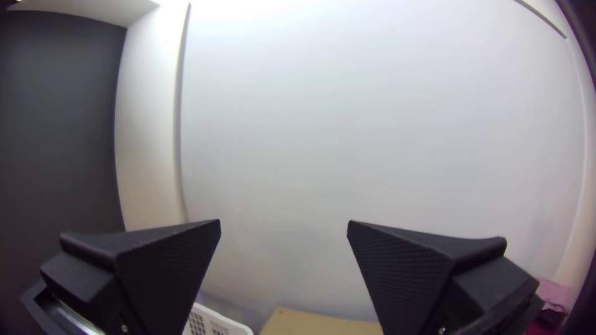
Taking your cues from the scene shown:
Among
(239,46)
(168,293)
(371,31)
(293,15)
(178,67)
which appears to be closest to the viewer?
(168,293)

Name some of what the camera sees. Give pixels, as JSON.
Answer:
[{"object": "dark grey panel", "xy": [55, 124]}]

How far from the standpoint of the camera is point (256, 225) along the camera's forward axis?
2.239ft

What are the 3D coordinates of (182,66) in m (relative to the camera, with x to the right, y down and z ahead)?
(-0.394, -0.413, 0.698)

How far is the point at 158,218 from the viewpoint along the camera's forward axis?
84.9 cm

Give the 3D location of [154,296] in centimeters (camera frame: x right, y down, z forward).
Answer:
(-4.1, 4.0, 5.1)

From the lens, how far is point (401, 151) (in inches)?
19.75

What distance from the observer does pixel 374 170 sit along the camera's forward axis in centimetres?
53.5

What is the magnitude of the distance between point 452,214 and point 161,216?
1105mm

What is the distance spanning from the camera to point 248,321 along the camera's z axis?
784mm

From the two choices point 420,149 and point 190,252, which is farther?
point 420,149

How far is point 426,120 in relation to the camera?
0.463m

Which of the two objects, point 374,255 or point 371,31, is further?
point 371,31

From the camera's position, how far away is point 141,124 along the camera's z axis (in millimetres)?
804

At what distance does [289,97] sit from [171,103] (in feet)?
1.560

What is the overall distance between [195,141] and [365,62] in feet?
2.002

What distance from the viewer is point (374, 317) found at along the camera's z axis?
581mm

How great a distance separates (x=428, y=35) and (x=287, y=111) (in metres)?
0.490
